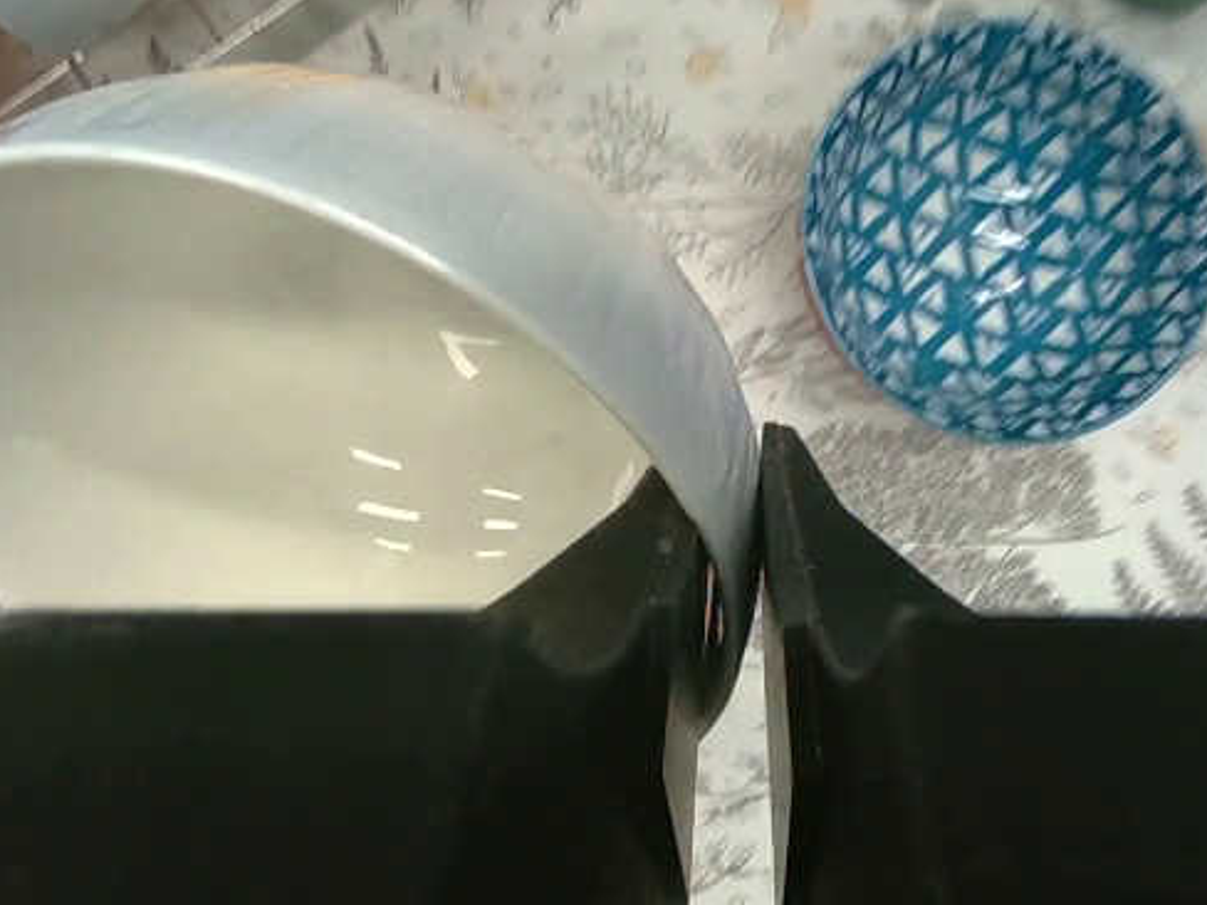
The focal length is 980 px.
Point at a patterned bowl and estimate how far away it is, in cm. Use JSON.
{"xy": [1010, 226], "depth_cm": 31.1}
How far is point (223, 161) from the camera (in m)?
0.092
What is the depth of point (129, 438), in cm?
14.9
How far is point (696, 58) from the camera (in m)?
0.338
